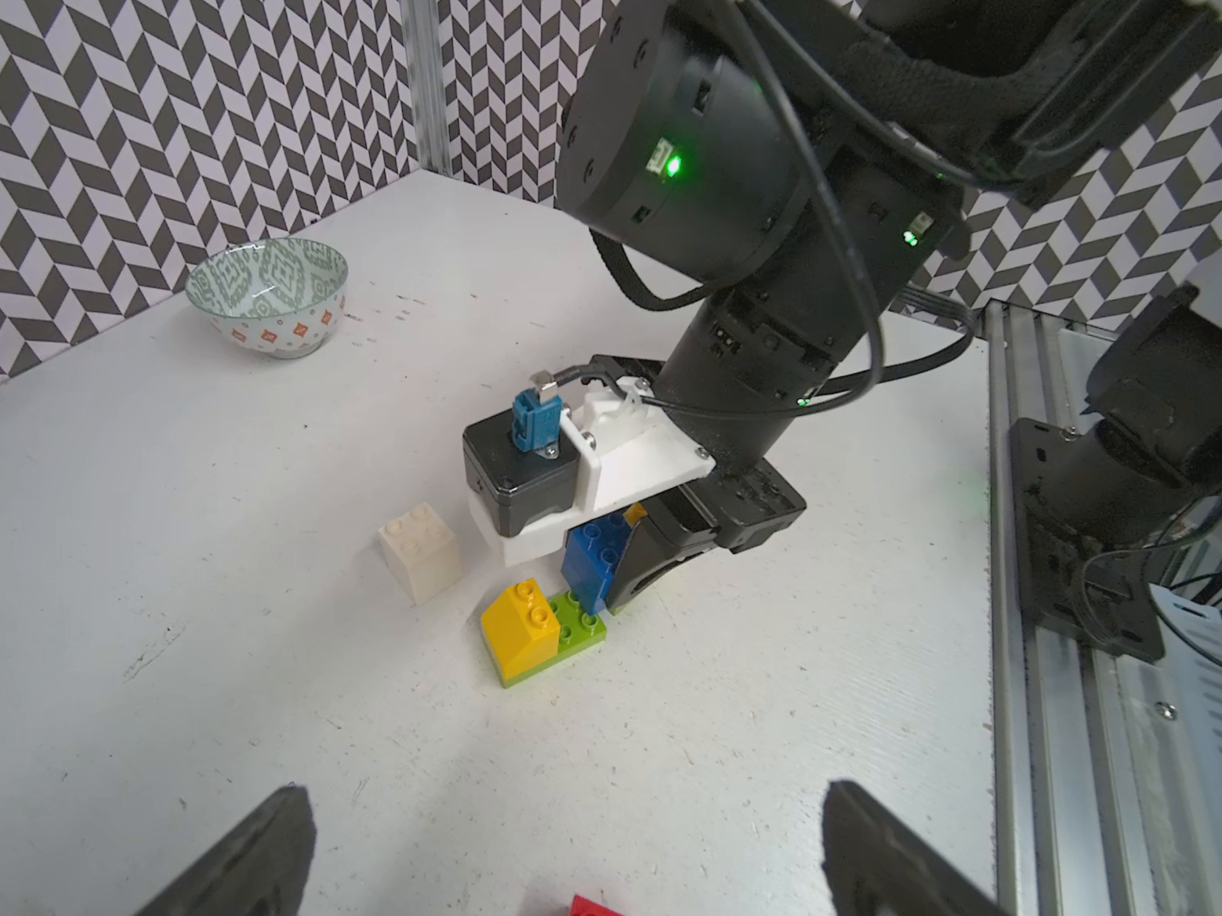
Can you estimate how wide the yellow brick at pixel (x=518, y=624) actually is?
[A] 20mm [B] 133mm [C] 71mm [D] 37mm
D

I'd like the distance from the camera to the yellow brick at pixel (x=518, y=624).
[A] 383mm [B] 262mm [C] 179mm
B

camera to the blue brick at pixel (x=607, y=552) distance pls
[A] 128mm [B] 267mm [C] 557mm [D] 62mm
B

